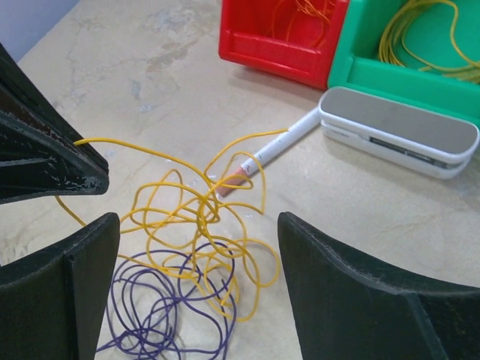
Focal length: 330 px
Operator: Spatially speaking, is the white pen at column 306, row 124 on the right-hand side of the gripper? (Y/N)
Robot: Y
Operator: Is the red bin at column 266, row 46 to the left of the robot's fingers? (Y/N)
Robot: N
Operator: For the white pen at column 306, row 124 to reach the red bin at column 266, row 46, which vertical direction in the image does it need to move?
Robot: Up
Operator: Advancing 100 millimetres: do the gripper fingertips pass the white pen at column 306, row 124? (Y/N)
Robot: N
